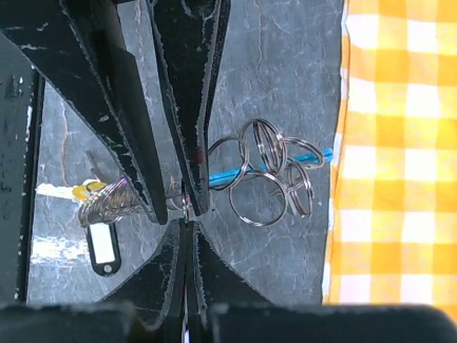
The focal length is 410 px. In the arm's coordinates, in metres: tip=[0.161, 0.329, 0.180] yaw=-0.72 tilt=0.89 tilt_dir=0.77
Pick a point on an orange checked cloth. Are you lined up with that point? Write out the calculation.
Orange checked cloth: at (427, 50)
Where the gripper would land if lowered straight down: (168, 206)
Gap right in the image ≈ 0.203 m
Gap up in the image ≈ 0.120 m
Image right, in the arm's axes = (cos(yaw), sin(yaw)) = (cos(-0.72), sin(-0.72)) = (0.752, -0.659)
Image up, in the arm's axes = (-sin(yaw), cos(yaw)) = (0.659, 0.752)
Move = gap right × image right + gap up × image up = 0.203 × (0.752, -0.659) + 0.120 × (0.659, 0.752) = (0.232, -0.044) m
Target = tip + move = (0.161, 0.329) + (0.232, -0.044) = (0.393, 0.285) m
Distance to move = √(0.232² + (-0.044)²) = 0.236 m
Lined up (within 0.02 m)? 0.236 ≥ 0.02, so no
